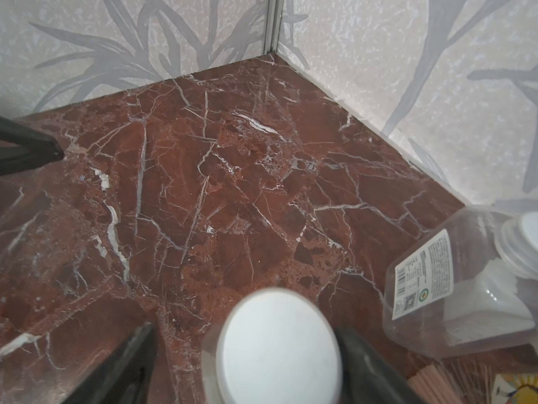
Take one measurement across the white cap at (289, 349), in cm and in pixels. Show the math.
Actual size: about 3.7 cm
Opposite edges: (217, 349), (338, 349)
Apparent size = 338 - 217 = 121 px
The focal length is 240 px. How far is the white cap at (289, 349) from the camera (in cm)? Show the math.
Depth = focal length * actual size / apparent size = 240 * 3.7 / 121 = 7.3 cm
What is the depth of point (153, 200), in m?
0.35
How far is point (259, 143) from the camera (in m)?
0.43
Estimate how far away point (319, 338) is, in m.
0.08
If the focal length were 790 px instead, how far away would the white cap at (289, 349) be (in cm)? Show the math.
Depth = focal length * actual size / apparent size = 790 * 3.7 / 121 = 24.2 cm
